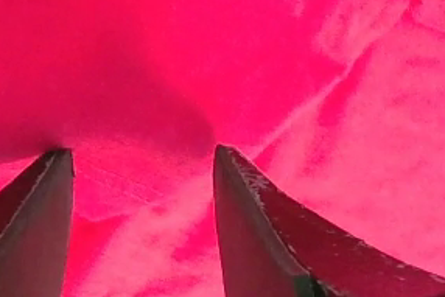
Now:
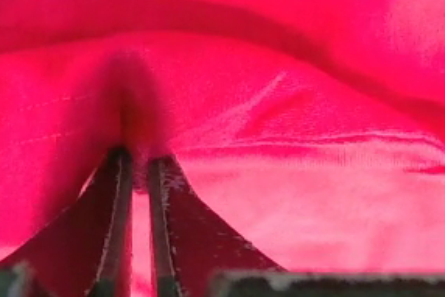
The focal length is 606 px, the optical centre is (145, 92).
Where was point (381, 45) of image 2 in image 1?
out of view
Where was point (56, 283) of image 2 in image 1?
on the gripper
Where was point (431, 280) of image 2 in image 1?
on the gripper
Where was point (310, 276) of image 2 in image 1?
on the gripper
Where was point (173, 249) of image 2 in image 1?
on the gripper
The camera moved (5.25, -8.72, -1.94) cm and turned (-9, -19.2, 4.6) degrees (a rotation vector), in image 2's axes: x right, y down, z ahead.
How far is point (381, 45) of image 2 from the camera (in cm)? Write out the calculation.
Match in image 1: out of view, so can't triangulate
Depth ≈ 14.0 cm
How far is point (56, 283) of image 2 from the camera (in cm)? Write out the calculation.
Match in image 1: it moves with the camera, so can't triangulate
Depth ≈ 6.9 cm
